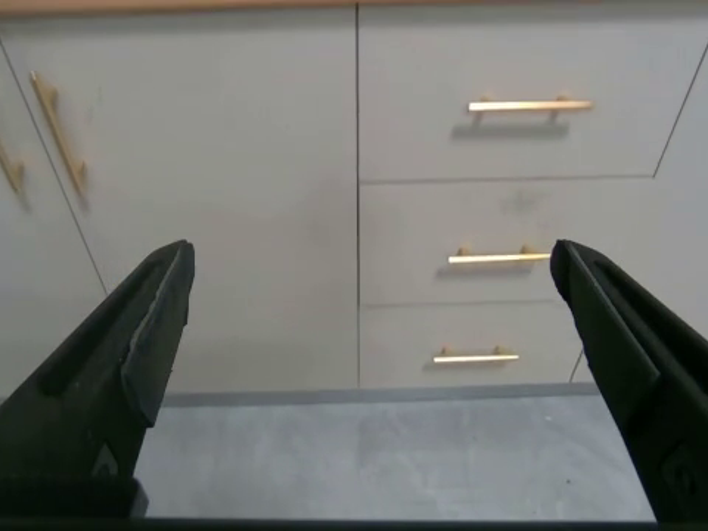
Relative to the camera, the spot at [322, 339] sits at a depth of 783 millimeters.
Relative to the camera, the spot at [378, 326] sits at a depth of 766 millimeters.
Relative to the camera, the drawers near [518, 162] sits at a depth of 607 millimeters.
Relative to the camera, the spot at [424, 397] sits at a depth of 939 millimeters.
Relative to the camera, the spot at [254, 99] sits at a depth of 544 millimeters.
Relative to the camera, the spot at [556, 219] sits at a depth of 662 millimeters.
